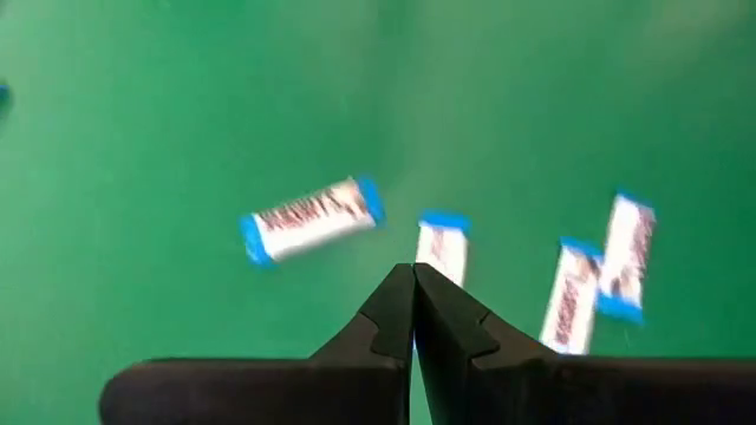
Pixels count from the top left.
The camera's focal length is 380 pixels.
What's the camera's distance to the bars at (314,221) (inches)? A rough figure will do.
Roughly 10 inches.
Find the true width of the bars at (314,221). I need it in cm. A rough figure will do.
Roughly 3 centimeters.
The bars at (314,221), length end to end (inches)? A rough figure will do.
Roughly 4 inches.
